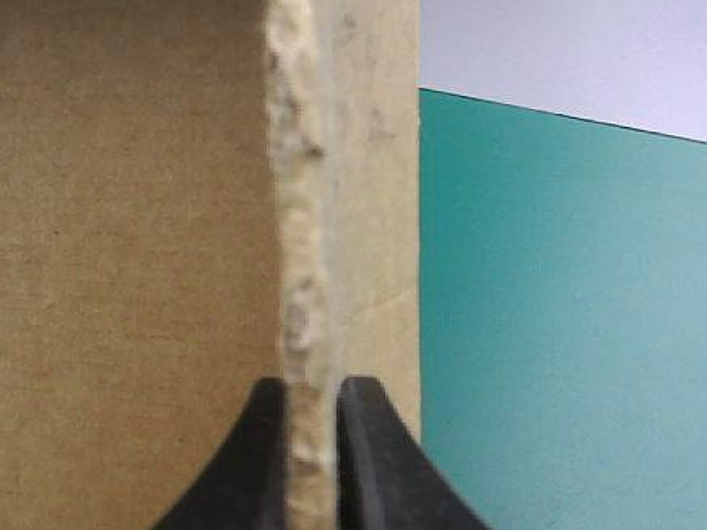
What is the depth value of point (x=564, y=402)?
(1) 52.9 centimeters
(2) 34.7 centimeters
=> (1)
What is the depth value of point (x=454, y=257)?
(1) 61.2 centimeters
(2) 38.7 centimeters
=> (1)
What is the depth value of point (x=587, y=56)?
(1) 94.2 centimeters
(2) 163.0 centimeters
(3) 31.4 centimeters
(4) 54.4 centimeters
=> (2)
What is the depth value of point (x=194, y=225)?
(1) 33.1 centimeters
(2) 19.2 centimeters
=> (2)
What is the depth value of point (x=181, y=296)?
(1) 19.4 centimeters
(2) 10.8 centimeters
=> (1)
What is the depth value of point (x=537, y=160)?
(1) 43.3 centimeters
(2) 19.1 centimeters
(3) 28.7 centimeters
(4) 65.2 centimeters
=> (4)
